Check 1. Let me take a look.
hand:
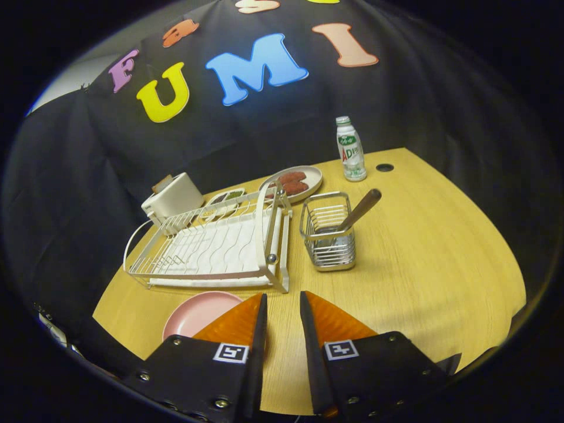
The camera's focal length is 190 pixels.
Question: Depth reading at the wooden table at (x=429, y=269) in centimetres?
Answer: The scene depth at the wooden table at (x=429, y=269) is 20.9 centimetres.

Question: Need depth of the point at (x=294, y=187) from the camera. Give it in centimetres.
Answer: In this image, the depth of the point at (x=294, y=187) is roughly 54.1 centimetres.

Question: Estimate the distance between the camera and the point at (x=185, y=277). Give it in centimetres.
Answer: The distance from the camera to the point at (x=185, y=277) is 29.0 centimetres.

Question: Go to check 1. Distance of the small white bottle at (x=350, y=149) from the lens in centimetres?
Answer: Along the camera's viewing axis, the small white bottle at (x=350, y=149) is 43.7 centimetres out.

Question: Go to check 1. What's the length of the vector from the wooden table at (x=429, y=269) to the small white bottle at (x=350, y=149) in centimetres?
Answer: Measured point to point, the wooden table at (x=429, y=269) and the small white bottle at (x=350, y=149) are 36.0 centimetres apart.

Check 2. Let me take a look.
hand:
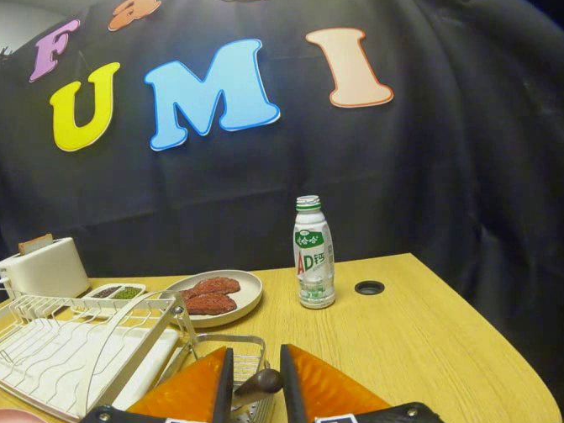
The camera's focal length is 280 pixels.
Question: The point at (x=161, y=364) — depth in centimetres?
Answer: Measured from the camera, the point at (x=161, y=364) is 27.3 centimetres away.

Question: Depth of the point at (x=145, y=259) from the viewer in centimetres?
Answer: The depth of the point at (x=145, y=259) is 67.3 centimetres.

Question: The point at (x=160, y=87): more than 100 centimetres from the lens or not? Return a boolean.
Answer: false

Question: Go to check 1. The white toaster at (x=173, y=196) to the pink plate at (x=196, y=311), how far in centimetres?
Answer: The white toaster at (x=173, y=196) and the pink plate at (x=196, y=311) are 46.5 centimetres apart.

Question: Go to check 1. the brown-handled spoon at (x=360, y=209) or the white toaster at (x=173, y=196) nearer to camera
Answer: Of the brown-handled spoon at (x=360, y=209) and the white toaster at (x=173, y=196), the one in front from the camera's view is the brown-handled spoon.

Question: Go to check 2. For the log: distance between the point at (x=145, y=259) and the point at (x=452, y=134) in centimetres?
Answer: The point at (x=145, y=259) and the point at (x=452, y=134) sit about 90.8 centimetres from each other.

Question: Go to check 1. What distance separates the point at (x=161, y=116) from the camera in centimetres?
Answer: Seen from the camera, the point at (x=161, y=116) lies at a depth of 63.2 centimetres.

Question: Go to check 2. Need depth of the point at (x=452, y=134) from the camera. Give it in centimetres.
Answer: The photo places the point at (x=452, y=134) at a depth of 59.6 centimetres.

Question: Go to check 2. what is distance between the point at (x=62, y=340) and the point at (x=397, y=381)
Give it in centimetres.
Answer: A string stretched from the point at (x=62, y=340) to the point at (x=397, y=381) would measure 50.6 centimetres.

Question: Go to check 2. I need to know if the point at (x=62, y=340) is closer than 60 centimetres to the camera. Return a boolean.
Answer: true

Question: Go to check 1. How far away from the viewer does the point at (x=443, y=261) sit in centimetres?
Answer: The point at (x=443, y=261) has a depth from the camera of 20.6 centimetres.

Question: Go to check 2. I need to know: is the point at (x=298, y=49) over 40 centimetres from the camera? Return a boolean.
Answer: true

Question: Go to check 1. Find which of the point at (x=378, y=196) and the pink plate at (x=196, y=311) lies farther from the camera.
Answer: Of the point at (x=378, y=196) and the pink plate at (x=196, y=311), the camera is farther from the pink plate at (x=196, y=311).

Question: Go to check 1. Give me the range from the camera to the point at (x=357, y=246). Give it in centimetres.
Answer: Seen from the camera, the point at (x=357, y=246) lies at a depth of 30.7 centimetres.

